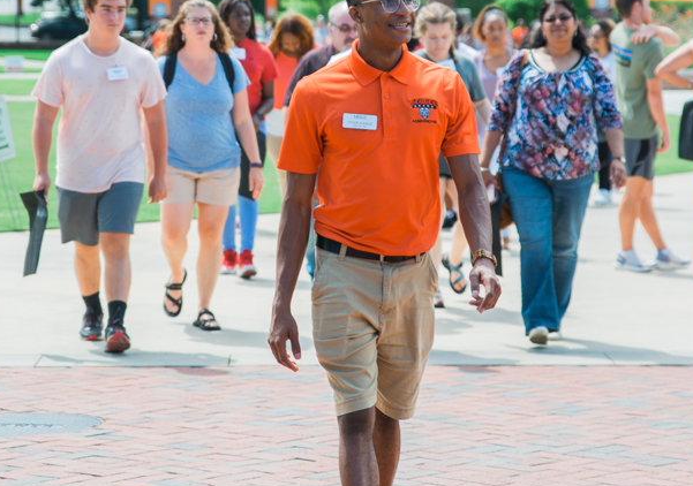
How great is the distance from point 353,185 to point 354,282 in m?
0.29

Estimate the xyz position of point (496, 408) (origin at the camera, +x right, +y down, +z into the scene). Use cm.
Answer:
(70, 77, 991)

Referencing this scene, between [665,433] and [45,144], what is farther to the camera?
[45,144]

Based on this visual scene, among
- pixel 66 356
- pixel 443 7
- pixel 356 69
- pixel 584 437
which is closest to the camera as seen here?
pixel 356 69

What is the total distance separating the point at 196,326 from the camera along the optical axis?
13087 millimetres

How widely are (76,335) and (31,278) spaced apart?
303 cm

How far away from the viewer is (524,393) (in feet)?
34.2

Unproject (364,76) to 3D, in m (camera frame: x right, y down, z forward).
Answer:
(0.05, -0.48, 6.19)

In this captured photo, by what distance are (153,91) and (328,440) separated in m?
3.53

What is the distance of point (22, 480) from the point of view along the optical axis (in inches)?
315

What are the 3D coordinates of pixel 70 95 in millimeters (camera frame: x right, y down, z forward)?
(-1509, -811, 11699)

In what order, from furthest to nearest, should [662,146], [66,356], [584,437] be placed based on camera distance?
[662,146] → [66,356] → [584,437]

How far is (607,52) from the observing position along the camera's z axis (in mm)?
23213

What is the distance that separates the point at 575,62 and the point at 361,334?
6016 millimetres

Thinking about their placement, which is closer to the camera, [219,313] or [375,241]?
[375,241]

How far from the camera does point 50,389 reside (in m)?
10.4

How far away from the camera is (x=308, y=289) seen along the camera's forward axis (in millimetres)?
15456

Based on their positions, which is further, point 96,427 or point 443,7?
point 443,7

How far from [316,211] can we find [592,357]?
5.62 m

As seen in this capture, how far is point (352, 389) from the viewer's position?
6170mm

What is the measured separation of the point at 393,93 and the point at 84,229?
610 centimetres

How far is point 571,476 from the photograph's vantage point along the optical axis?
813 cm

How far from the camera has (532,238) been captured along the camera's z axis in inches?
472
